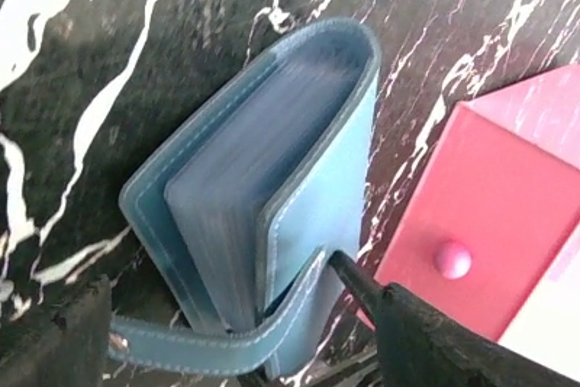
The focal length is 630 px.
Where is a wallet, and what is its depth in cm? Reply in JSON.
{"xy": [241, 202], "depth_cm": 14.6}
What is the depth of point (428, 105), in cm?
27.6
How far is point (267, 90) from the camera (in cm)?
16.4
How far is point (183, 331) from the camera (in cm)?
16.9
